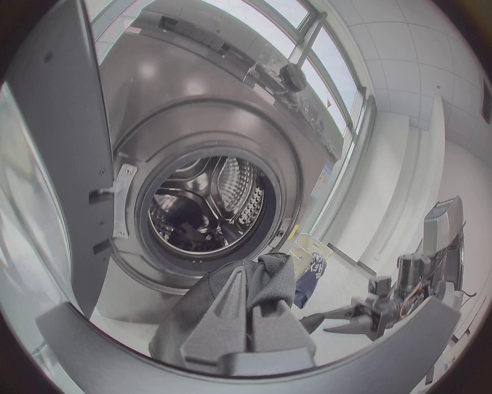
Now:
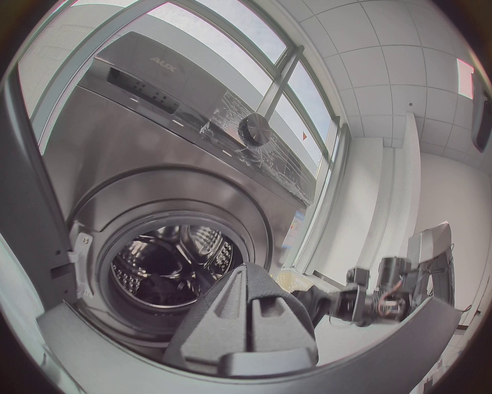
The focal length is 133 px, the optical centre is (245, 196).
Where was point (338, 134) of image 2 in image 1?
[364, 106]
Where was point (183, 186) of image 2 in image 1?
[229, 119]
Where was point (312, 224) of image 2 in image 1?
[331, 196]
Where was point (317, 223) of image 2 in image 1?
[336, 195]
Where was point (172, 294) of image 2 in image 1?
[202, 243]
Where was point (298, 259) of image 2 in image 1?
[315, 228]
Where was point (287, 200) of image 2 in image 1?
[319, 150]
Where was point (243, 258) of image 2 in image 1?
[276, 201]
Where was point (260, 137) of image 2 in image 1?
[298, 83]
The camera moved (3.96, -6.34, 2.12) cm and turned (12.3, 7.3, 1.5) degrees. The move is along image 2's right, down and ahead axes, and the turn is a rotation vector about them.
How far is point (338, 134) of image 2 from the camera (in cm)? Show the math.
In image 1: (364, 106)
Lens distortion: too large to triangulate
Depth by eye ~ 207.4 cm
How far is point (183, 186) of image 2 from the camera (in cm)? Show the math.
In image 1: (229, 119)
Lens distortion: too large to triangulate
Depth by eye ~ 19.1 cm
